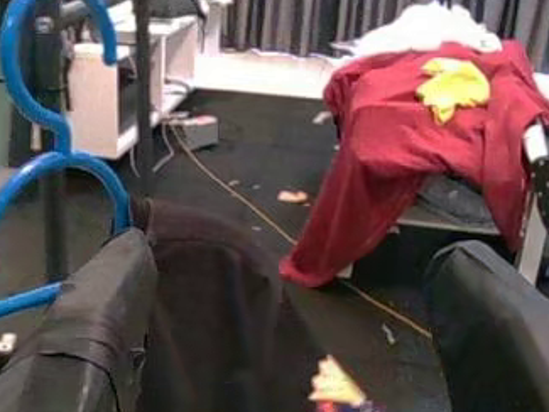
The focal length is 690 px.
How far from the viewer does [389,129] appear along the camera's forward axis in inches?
57.35

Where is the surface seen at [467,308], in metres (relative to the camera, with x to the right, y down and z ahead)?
(0.025, 0.013, 0.091)

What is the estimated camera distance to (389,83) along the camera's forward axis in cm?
159.8

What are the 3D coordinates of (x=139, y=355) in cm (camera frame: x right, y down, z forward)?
(-1.7, 1.9, 8.7)

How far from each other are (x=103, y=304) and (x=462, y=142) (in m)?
1.414

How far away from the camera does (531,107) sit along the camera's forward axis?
144.8 centimetres

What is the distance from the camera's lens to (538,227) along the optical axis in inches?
61.82

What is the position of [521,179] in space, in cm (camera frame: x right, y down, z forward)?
(48.4, -5.4, 137.4)

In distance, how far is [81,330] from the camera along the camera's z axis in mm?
77

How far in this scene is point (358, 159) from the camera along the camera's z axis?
1430mm

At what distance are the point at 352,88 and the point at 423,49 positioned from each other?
0.743ft

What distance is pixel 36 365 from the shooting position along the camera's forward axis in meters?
0.072

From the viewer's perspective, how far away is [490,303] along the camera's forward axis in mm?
87

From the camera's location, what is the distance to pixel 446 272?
0.100 metres
